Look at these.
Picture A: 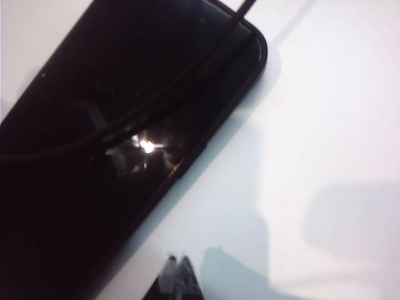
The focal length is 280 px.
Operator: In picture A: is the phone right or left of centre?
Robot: Left
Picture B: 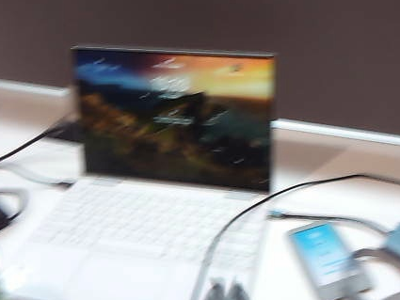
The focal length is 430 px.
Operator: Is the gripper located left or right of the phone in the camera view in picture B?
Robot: Left
